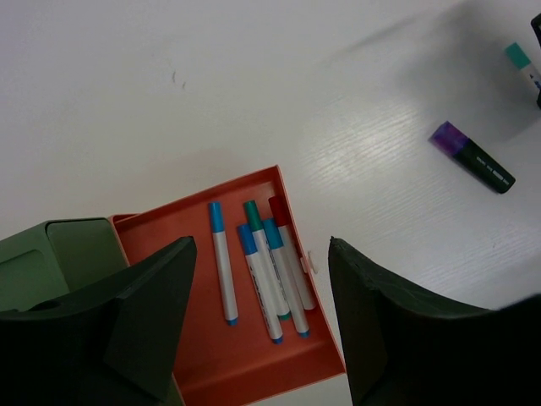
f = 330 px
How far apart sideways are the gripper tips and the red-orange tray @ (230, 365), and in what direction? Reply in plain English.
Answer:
With respect to the gripper tips, the lateral displacement of the red-orange tray @ (230, 365) is 3.6 centimetres to the left.
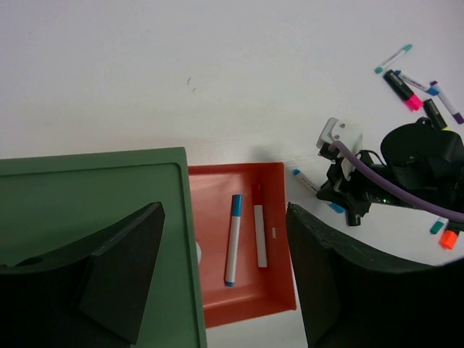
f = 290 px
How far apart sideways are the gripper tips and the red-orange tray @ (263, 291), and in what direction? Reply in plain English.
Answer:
With respect to the gripper tips, the lateral displacement of the red-orange tray @ (263, 291) is 4.7 centimetres to the right.
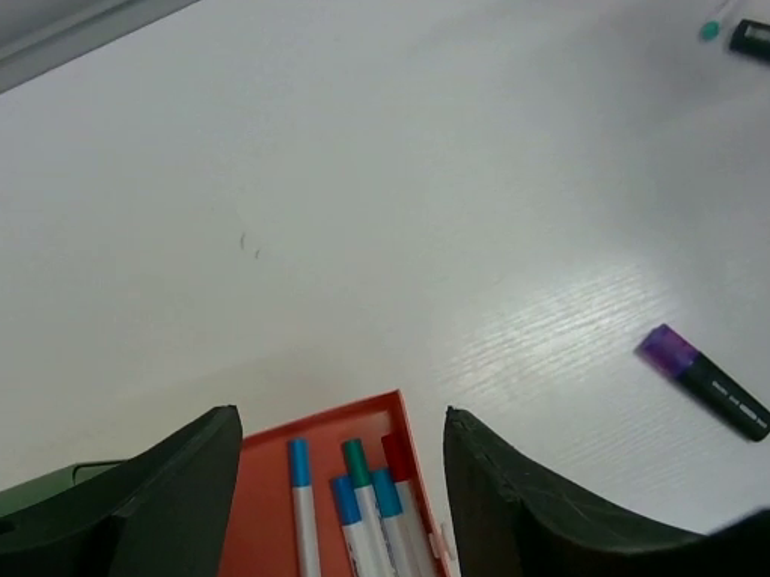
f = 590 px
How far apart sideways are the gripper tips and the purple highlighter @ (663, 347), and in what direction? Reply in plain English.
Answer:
With respect to the gripper tips, the lateral displacement of the purple highlighter @ (663, 347) is 22.7 centimetres to the right.
